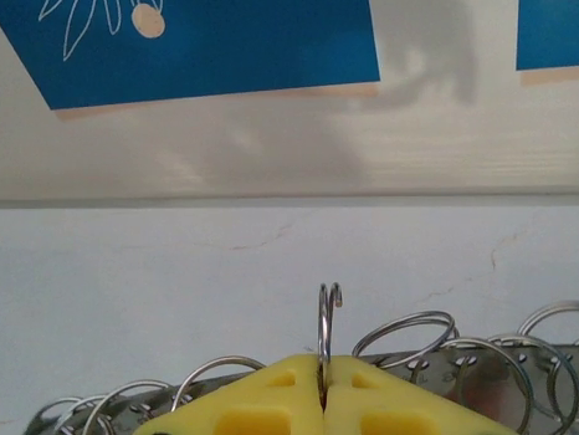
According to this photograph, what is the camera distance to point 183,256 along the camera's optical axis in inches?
21.44

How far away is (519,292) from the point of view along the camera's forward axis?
39.8 cm

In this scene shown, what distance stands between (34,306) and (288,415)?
0.549m

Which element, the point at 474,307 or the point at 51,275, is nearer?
the point at 474,307

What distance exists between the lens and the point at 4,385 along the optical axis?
46.5cm

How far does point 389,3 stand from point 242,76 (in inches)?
6.66

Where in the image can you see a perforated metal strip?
[508,362]

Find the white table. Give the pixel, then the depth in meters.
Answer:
(111, 269), 0.558 meters

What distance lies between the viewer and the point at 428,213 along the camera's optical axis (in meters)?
0.499

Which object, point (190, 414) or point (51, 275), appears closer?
point (190, 414)

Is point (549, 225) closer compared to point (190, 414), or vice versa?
point (190, 414)

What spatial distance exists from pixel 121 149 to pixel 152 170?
4.6cm

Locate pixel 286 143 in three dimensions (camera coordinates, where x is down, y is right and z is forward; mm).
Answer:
(-84, -3, 552)

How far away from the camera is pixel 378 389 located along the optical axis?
3.03 inches

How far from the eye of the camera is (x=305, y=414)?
0.230 ft

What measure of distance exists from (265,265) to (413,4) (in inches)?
11.15

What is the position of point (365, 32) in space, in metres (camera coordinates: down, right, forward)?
(-0.172, 0.071, 0.446)

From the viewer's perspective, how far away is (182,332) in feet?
1.510

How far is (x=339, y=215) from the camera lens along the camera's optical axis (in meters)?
0.531
